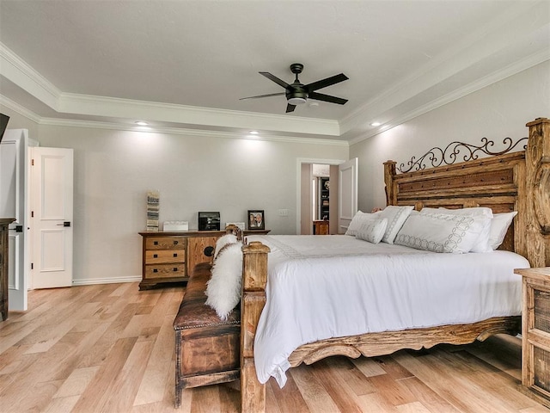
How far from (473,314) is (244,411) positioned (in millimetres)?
1648

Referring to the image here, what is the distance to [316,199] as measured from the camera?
8.95 metres

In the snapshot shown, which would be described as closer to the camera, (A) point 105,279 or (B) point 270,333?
(B) point 270,333

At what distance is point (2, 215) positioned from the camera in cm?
307

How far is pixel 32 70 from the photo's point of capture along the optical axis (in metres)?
3.07

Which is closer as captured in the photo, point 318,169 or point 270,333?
point 270,333

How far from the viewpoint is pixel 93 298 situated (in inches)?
139

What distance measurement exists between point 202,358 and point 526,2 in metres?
3.27

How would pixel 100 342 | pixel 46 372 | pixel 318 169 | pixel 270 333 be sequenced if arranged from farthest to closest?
pixel 318 169 → pixel 100 342 → pixel 46 372 → pixel 270 333

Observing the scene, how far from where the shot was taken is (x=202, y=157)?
15.2ft

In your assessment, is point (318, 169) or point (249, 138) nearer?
point (249, 138)

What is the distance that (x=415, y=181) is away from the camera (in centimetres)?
344

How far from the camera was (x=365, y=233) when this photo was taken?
2.98 metres

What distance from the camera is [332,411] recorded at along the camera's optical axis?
1573 millimetres

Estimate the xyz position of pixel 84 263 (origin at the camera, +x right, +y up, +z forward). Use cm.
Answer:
(-283, -85, 418)

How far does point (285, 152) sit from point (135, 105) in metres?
2.45

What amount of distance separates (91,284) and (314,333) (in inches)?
153

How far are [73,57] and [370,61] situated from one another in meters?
3.01

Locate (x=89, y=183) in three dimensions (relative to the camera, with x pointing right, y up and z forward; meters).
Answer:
(-2.77, 0.34, 4.21)

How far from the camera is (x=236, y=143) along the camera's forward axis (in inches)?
189

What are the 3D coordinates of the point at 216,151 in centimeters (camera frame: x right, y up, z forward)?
(-97, 91, 470)

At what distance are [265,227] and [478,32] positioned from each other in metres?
3.67

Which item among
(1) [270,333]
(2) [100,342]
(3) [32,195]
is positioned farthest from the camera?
(3) [32,195]
